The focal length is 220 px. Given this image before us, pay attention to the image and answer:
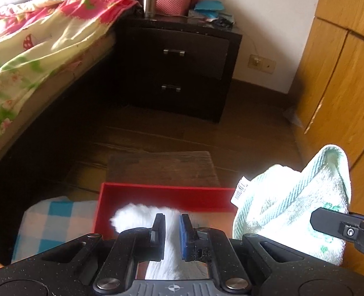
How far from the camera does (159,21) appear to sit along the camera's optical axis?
32.08 inches

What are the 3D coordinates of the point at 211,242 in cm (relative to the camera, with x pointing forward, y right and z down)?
(9.1, 1.4, 4.2)

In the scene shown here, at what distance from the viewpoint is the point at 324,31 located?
32.72 inches

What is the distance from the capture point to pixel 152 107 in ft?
3.681

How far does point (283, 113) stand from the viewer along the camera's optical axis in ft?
4.289

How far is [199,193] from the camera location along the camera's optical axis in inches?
15.65

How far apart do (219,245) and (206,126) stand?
40.65 inches

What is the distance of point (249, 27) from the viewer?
1.103 metres

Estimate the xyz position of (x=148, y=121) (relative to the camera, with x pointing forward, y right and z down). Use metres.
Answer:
(1.068, -0.166, -0.130)

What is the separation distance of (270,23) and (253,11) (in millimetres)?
119

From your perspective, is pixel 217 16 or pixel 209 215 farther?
pixel 217 16

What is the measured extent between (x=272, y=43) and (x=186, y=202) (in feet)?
3.856

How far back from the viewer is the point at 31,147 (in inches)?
19.99

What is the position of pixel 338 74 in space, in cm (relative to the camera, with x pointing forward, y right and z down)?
(73.5, 68.2, -33.7)

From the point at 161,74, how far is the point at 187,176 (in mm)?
625

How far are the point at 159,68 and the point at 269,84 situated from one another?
0.771 meters

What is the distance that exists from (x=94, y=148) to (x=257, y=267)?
3.025 feet

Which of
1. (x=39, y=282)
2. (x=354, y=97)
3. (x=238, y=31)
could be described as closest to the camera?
(x=39, y=282)

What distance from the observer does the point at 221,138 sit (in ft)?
3.447

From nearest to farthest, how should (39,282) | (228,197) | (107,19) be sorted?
(39,282) < (228,197) < (107,19)

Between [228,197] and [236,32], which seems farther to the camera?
[236,32]

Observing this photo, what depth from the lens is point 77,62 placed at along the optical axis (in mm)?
609
